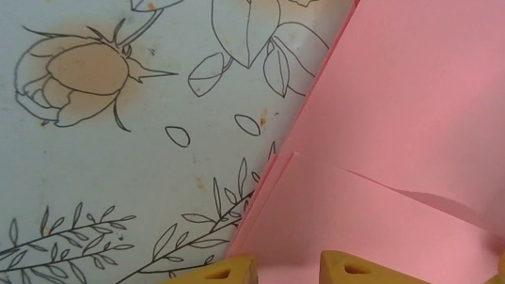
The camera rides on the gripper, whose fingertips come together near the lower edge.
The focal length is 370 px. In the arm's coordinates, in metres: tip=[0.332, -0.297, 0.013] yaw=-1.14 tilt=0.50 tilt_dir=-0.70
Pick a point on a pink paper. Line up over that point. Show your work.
Pink paper: at (322, 208)
Where the gripper would land: (282, 266)
Gap right in the picture ≈ 0.012 m
Gap up in the picture ≈ 0.014 m
Picture right, in the arm's axes = (cos(yaw), sin(yaw)) = (cos(-1.14), sin(-1.14)) = (0.418, -0.909)
Picture up, in the arm's axes = (-sin(yaw), cos(yaw)) = (0.909, 0.418)
Move = gap right × picture right + gap up × picture up = 0.012 × (0.418, -0.909) + 0.014 × (0.909, 0.418) = (0.018, -0.005) m
Goal = tip + move = (0.332, -0.297) + (0.018, -0.005) = (0.350, -0.302) m
Length of the move = √(0.018² + (-0.005)²) = 0.019 m
Already lined up (within 0.02 m)? 0.019 < 0.02, so yes
